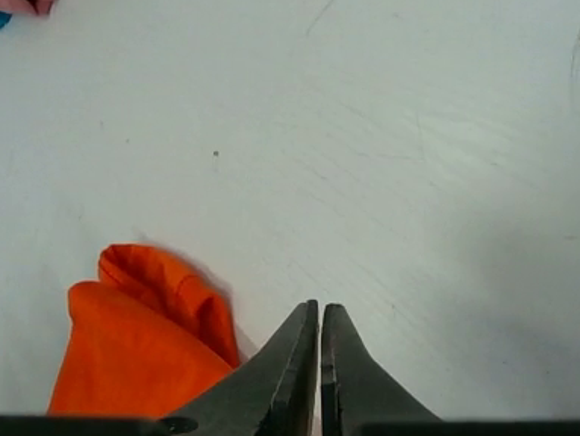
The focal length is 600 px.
> I need to know which is nearer the camera, pixel (221, 259) or pixel (21, 112).
pixel (221, 259)
> For this image, determine the depth of pixel (285, 232). (Unit: centimeters)
24.3
> Assess if pixel (17, 70) is at a larger distance from the camera than pixel (315, 232).
Yep.
